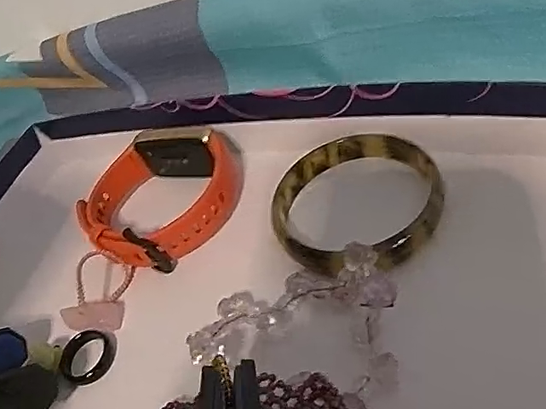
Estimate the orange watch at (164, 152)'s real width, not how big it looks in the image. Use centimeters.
6.6
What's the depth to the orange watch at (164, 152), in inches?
8.8
